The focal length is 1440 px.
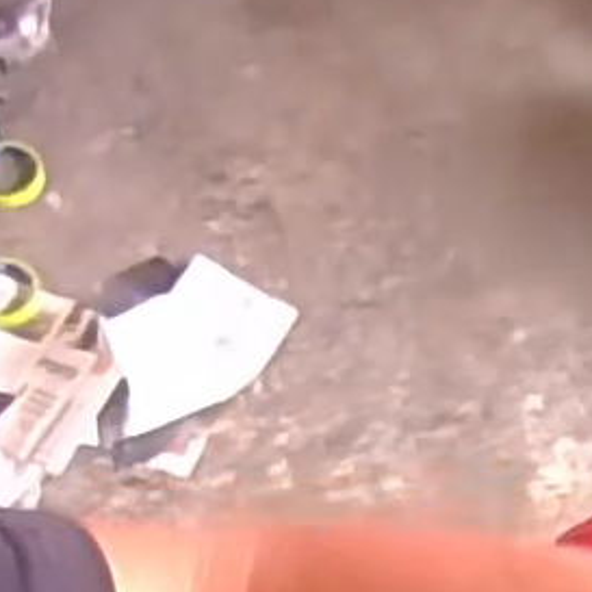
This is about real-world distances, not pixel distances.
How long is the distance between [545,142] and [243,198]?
16.77 inches

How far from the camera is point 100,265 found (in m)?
1.685

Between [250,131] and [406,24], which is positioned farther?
[406,24]

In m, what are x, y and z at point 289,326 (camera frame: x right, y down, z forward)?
(-0.008, 0.035, 1.670)

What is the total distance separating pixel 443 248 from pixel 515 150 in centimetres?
28.8

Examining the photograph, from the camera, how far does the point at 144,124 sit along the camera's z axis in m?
1.775

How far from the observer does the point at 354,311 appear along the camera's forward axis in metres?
1.673

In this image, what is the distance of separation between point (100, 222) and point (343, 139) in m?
0.317

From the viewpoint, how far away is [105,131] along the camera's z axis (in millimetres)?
1768

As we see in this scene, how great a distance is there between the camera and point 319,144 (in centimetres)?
177.6

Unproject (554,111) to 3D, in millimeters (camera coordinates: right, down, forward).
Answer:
(334, -239, 1876)

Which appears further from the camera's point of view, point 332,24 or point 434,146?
point 332,24

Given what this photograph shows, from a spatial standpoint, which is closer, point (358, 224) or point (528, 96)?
point (358, 224)

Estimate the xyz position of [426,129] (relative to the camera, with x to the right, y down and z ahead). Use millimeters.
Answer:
(161, -207, 1788)

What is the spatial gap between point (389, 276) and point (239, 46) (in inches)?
16.31

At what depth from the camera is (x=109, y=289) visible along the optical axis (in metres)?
1.665

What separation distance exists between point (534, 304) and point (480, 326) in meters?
0.065

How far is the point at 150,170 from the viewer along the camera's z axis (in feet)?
5.763

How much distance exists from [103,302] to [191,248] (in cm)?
13.1

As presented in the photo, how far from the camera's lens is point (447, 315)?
5.391 ft

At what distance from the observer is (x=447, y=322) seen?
5.404ft
